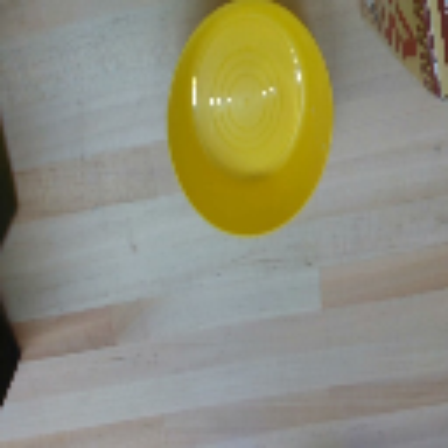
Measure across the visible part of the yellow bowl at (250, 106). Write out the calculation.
True size ≈ 12.3 cm
Edge pixels: (169, 117), (330, 117)
Apparent size = 330 − 169 = 161 px
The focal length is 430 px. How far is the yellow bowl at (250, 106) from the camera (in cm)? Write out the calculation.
Depth = focal length × true size ÷ apparent size = 430 × 12.3 ÷ 161 = 32.9 cm
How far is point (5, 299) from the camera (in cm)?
41.4
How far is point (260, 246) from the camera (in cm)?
39.2
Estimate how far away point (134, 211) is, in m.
0.382
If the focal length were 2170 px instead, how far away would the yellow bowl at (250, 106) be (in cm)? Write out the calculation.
Depth = focal length × true size ÷ apparent size = 2170 × 12.3 ÷ 161 = 165.8 cm
